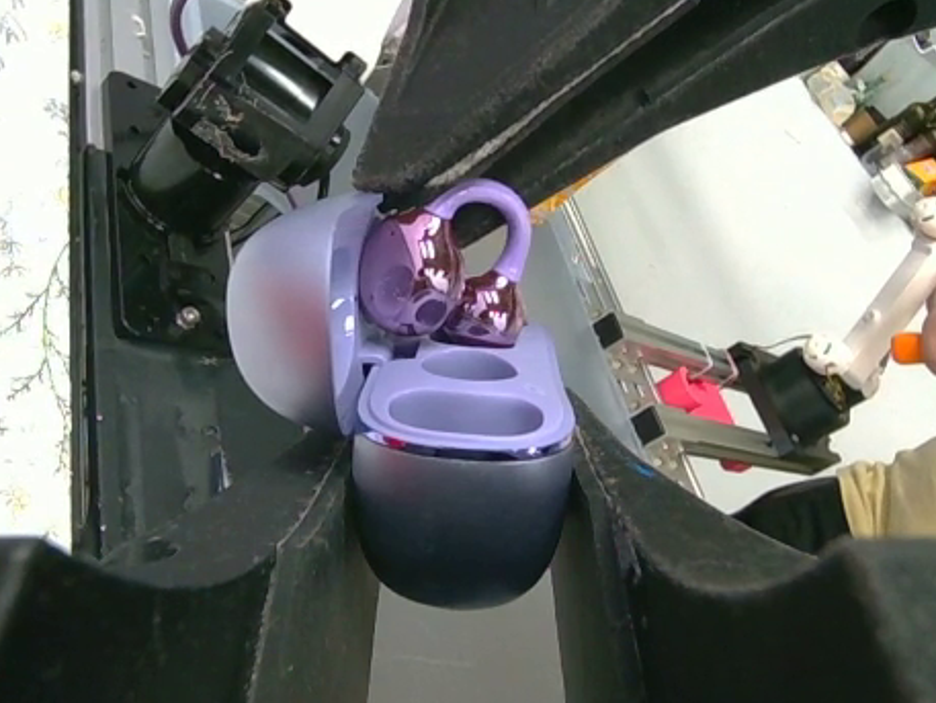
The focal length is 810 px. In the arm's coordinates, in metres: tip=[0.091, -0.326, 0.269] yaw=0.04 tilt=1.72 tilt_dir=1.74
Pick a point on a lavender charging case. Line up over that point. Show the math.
Lavender charging case: pixel (463, 462)
Where the gripper would land: below the image
Gap right in the image ~ -0.025 m
Gap up in the image ~ -0.048 m (measured parallel to the ground, though from here the point appears above the landing spot)
Image right, in the arm's axes = (cos(yaw), sin(yaw)) = (cos(0.04), sin(0.04)) = (0.999, 0.040)
Image up, in the arm's axes = (-sin(yaw), cos(yaw)) = (-0.040, 0.999)
Move = gap right * image right + gap up * image up = -0.025 * (0.999, 0.040) + (-0.048) * (-0.040, 0.999) = (-0.023, -0.049) m
New position = tip + move = (0.091, -0.326) + (-0.023, -0.049) = (0.068, -0.375) m
Distance to move = sqrt((-0.023)**2 + (-0.049)**2) = 0.054 m
Lined up before the move (within 0.02 m)? 0.054 >= 0.02, so no
